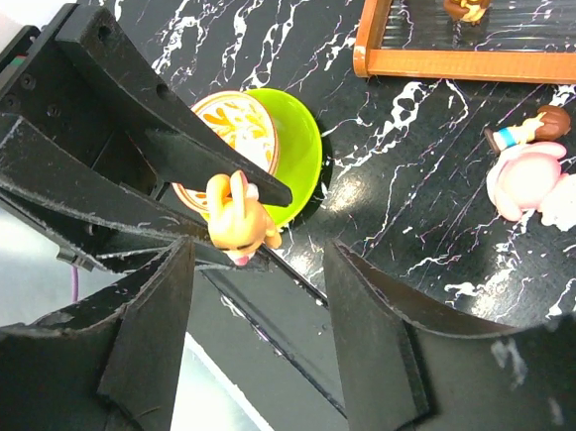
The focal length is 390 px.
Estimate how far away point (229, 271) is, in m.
0.394
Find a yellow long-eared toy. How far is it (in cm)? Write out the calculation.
Pixel: (240, 223)
Edge pixels: (214, 176), (253, 253)
Apparent size = √((253 - 214)² + (253 - 176)²) = 86 px
True size ≈ 3.4 cm
Distance = focal length · true size / apparent size = 390 · 3.4 / 86 = 15.4 cm
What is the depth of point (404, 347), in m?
0.064
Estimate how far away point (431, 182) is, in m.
0.321
